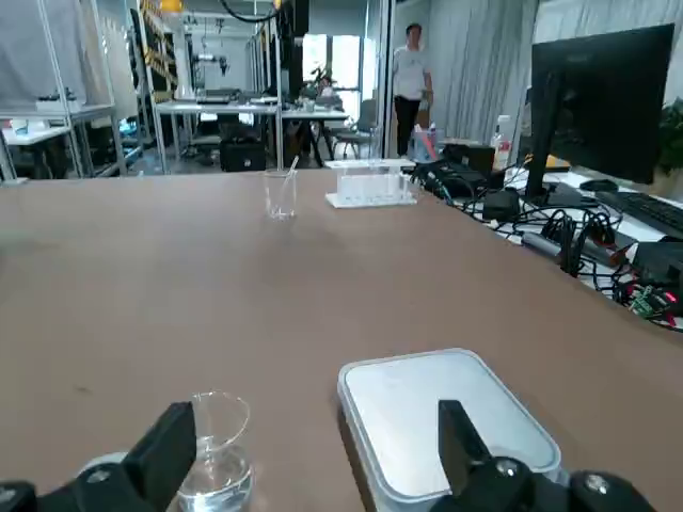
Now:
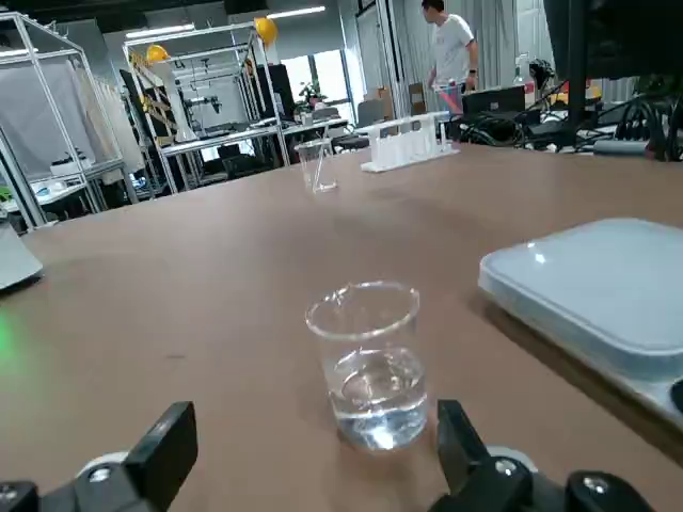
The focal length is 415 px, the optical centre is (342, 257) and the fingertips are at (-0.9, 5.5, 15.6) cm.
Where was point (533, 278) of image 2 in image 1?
[367, 401]
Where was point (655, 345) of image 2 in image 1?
[398, 492]
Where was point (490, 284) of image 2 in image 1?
[340, 392]
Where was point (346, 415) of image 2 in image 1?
[184, 495]
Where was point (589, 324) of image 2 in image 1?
[375, 460]
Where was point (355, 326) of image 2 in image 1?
[207, 429]
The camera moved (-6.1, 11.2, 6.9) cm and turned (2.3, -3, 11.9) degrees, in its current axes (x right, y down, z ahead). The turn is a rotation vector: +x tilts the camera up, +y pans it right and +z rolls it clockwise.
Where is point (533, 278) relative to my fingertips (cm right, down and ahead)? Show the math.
In image 1: (367, 401)
Lens distortion: small
Without the rotation = (367, 401) rotated by (-2.3, 3, -11.9) degrees = (421, 410)
Disparity in y = 410 − 278 = 132 px
Pixels from centre = 410 − 257 = 153 px
Depth = (focal length × move down − pixels from centre × move ahead) ÷ disparity = (415 × 11.2 − 153 × 6.9) ÷ 132 = (4648 − 1055.7) ÷ 132 = 3592.3 ÷ 132 = 27.2 cm
Right of the camera = (x − centre x) × depth ÷ focal length = (533 − 342) × 27.2 ÷ 415 = 12.5 cm
Down from the camera = (y − centre y) × depth ÷ focal length = (278 − 257) × 27.2 ÷ 415 = 1.4 cm
Offset = (right, down, depth) − fingertips = (12.5, 1.4, 27.2) − (-0.9, 5.5, 15.6) = (13.4, -4.1, 11.6) cm
Would closing now pinch that exact spot? no
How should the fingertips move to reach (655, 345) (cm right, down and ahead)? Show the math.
In image 1: (398, 492)
Lens distortion: small
Without the rotation = (398, 492) rotated by (-2.3, 3, -11.9) degrees = (473, 498)
Disparity in x = 473 − 655 = -182 px
Pixels from centre = 473 − 342 = 131 px
Depth = (focal length × move right − pixels from centre × move ahead) ÷ disparity = (415 × (-6.1) − 131 × 6.9) ÷ (-182) = (-2531.5 − 903.9) ÷ (-182) = -3435.4 ÷ (-182) = 18.9 cm
Right of the camera ≈ 14.5 cm
Down from the camera ≈ 4.0 cm
Offset = (right, down, depth) − fingertips = (14.5, 4.0, 18.9) − (-0.9, 5.5, 15.6) = (15.4, -1.5, 3.3) cm
Would closing now pinch that exact spot? no
